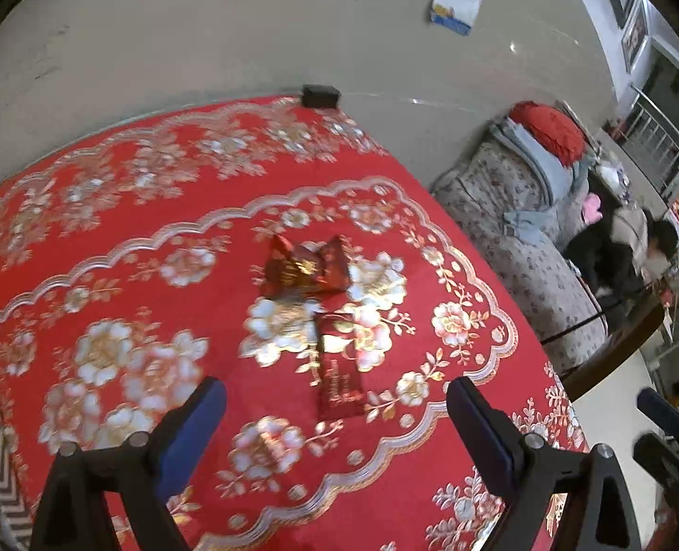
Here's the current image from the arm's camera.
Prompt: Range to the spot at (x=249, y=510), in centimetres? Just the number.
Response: 13.7

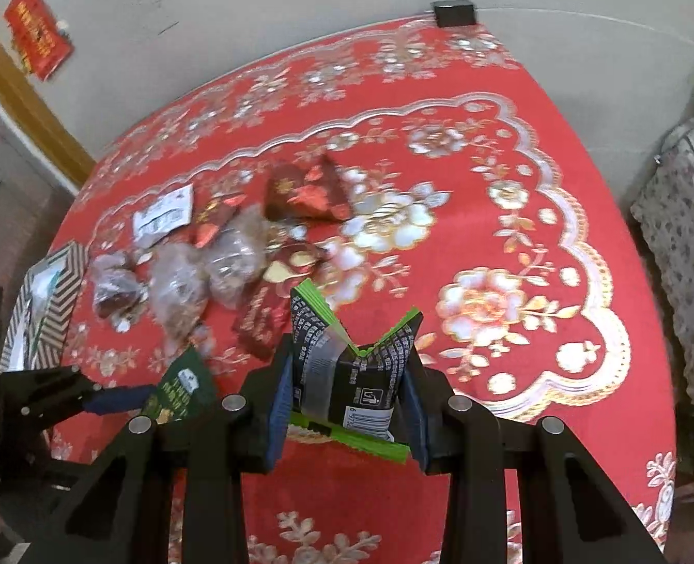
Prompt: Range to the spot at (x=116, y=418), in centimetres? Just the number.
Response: 20.4

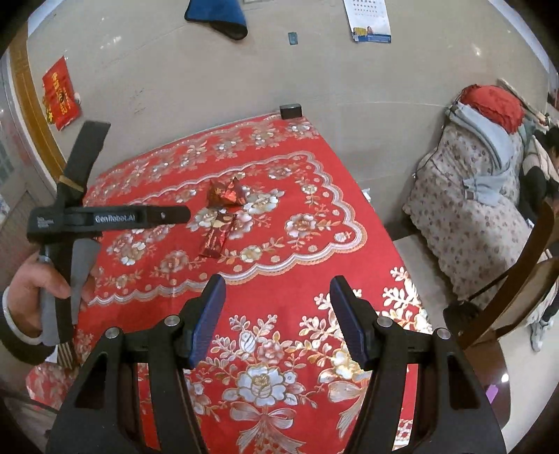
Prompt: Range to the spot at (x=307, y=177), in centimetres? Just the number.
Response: 39.3

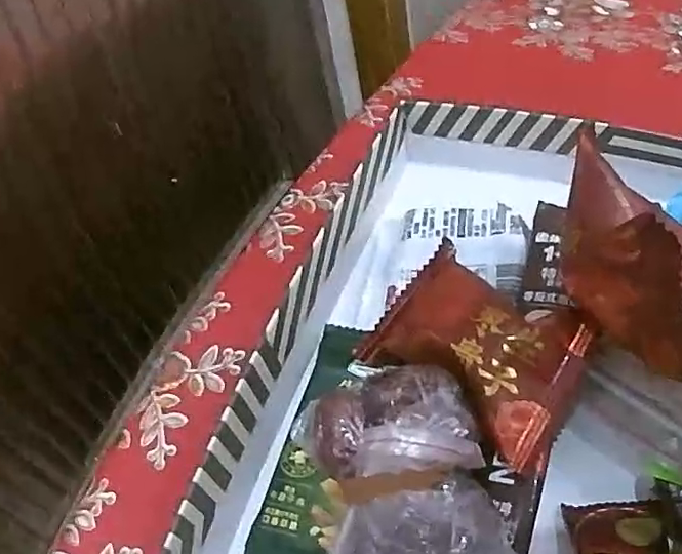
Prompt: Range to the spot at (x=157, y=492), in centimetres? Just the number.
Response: 22.2

